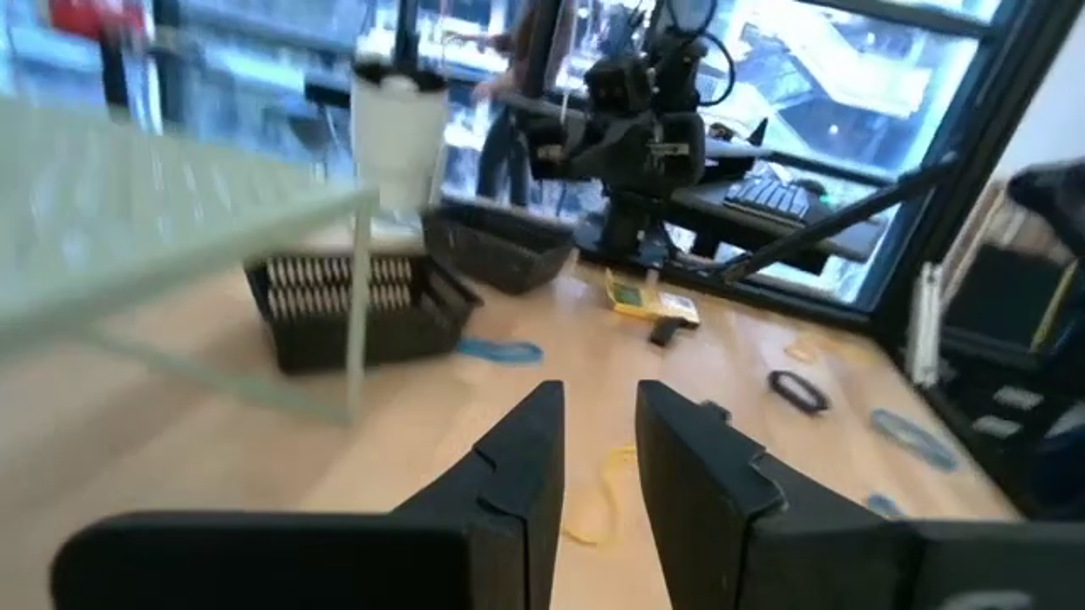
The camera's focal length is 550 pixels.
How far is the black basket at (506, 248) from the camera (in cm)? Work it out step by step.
True span ≈ 15.4 cm
Opposite edges: (425, 230), (561, 266)
Apparent span = √((561 − 425)² + (266 − 230)²) = 141 px
Depth = focal length × true span / apparent span = 550 × 15.4 / 141 = 60.1 cm
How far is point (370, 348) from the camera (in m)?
0.397
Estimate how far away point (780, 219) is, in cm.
92.8
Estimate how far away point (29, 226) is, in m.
0.170
